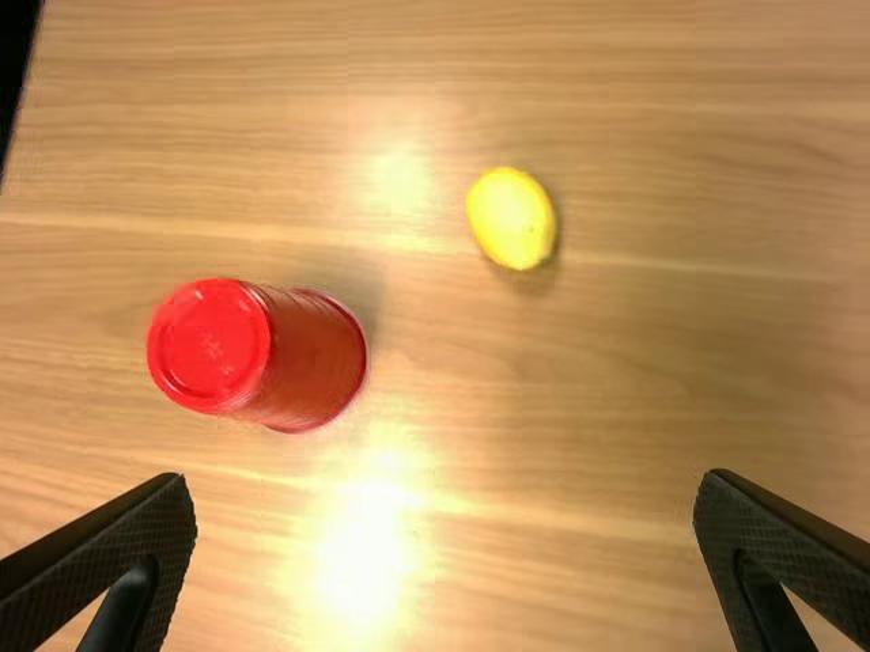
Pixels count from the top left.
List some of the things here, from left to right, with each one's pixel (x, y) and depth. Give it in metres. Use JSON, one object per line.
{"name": "red plastic cup", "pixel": [288, 360], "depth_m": 0.255}
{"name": "yellow lemon", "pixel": [511, 216], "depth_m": 0.303}

